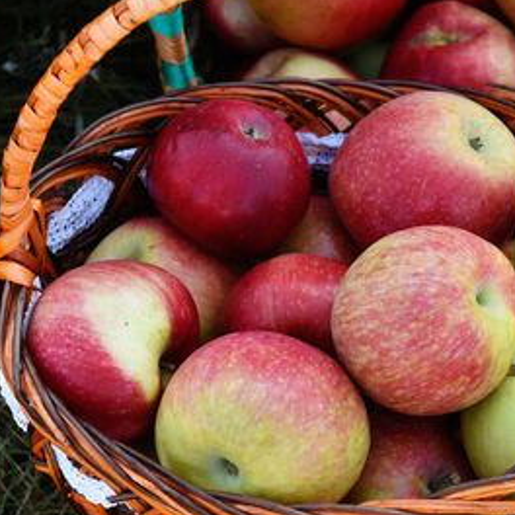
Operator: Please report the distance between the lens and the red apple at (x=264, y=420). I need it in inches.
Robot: 26.0 in from the camera.
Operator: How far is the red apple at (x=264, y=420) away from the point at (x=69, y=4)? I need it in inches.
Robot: roughly 19.6 in
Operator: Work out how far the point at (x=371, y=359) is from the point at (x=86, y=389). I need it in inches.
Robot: roughly 4.1 in
